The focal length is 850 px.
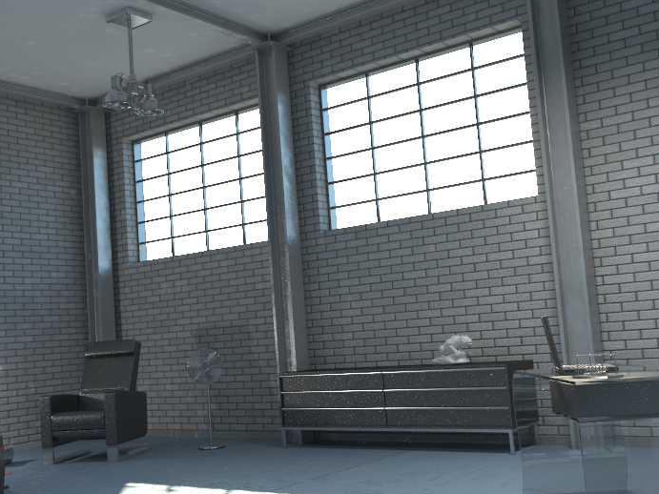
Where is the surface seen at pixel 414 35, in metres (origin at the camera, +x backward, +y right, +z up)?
(-7.73, 0.76, 1.91)

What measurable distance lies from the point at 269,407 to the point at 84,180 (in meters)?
3.63

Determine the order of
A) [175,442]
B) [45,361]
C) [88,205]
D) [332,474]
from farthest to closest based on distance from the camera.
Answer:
[88,205], [45,361], [175,442], [332,474]

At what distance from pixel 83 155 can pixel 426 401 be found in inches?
211

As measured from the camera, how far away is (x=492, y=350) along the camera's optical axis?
7.15m

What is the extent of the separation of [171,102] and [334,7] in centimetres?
256

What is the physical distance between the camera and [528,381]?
4900 millimetres

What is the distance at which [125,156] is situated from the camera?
10.0 metres

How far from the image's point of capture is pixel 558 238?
6.64 m

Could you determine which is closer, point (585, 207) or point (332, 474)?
point (332, 474)

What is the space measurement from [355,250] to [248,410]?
2092 mm

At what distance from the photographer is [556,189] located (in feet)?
21.9

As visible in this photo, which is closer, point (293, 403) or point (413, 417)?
point (413, 417)

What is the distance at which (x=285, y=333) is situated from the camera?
8.17 m

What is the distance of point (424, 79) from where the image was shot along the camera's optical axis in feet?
25.8

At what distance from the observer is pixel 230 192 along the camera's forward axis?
363 inches

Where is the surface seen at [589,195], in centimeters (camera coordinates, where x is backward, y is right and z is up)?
(-674, 204, 40)

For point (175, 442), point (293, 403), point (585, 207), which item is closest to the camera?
point (585, 207)

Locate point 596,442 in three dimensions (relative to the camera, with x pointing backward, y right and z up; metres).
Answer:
(-3.57, 1.11, -0.82)

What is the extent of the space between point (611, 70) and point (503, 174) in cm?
123

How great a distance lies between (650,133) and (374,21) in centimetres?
279

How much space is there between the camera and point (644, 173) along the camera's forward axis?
651cm

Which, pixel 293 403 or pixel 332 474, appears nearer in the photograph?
pixel 332 474
